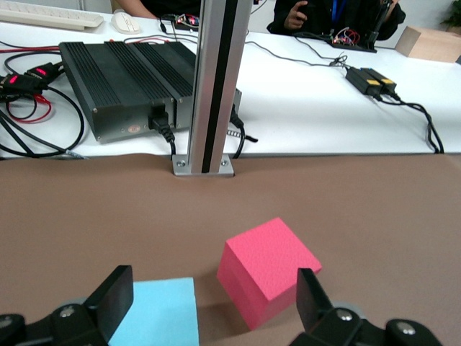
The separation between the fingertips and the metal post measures 21.7cm.
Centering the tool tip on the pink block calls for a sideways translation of 3.4cm to the right.
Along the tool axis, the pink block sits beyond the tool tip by 6.2cm.
